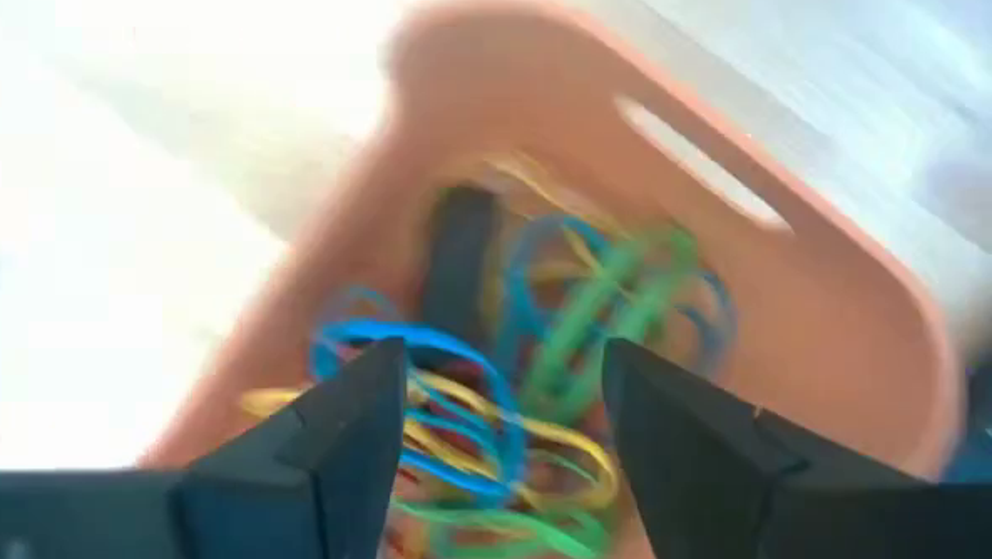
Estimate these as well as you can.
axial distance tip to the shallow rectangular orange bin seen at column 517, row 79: 56 millimeters
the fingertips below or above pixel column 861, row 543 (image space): above
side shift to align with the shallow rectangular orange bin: 5 millimeters right
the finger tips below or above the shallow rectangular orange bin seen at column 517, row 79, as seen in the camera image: below
